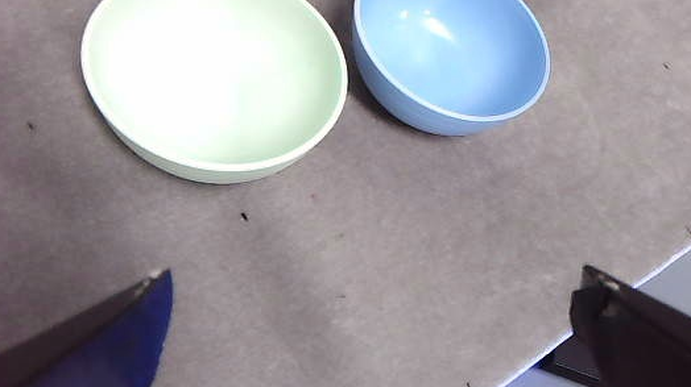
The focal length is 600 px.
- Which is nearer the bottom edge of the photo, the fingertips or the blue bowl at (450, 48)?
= The fingertips.
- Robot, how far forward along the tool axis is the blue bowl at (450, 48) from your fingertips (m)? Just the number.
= 0.338
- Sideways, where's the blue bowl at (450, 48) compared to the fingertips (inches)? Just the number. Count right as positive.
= +2.2
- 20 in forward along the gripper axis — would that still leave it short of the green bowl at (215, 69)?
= No.
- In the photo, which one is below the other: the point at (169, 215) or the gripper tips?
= The gripper tips.
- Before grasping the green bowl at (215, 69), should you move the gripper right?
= No.
